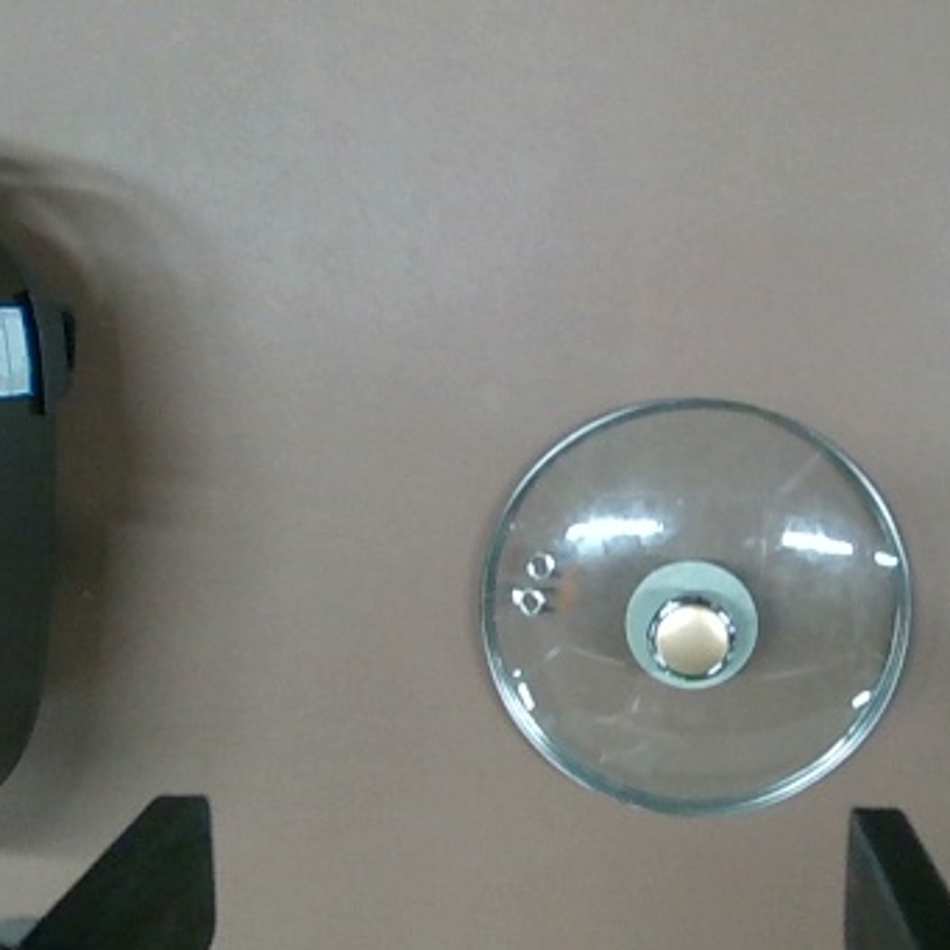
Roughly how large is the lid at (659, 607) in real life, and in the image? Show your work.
True size ≈ 24.1 cm
Endpoints: (483, 607), (909, 607)
Size in the image = 909 - 483 = 426 px
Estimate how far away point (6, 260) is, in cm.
55.1
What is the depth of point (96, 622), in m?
0.636
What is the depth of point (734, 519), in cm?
60.6
